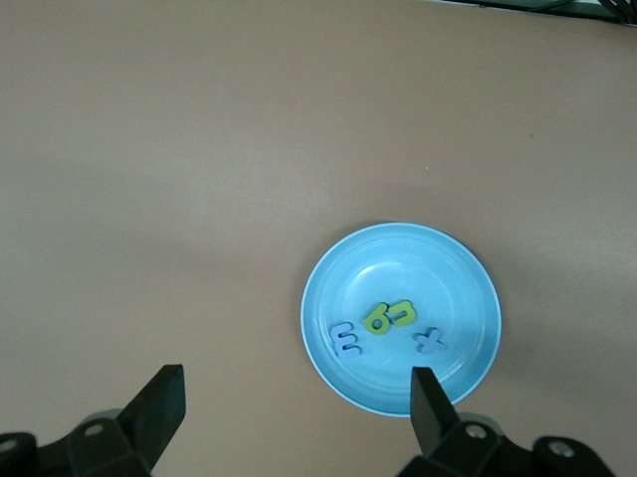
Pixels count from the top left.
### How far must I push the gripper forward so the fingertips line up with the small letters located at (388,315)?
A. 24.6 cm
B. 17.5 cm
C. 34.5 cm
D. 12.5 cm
A.

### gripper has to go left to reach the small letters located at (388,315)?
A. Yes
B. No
B.

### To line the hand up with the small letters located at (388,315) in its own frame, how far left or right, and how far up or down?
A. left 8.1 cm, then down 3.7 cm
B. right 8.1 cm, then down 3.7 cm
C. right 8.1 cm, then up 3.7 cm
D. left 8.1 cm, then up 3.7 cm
B.

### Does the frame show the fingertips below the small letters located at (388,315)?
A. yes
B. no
A.

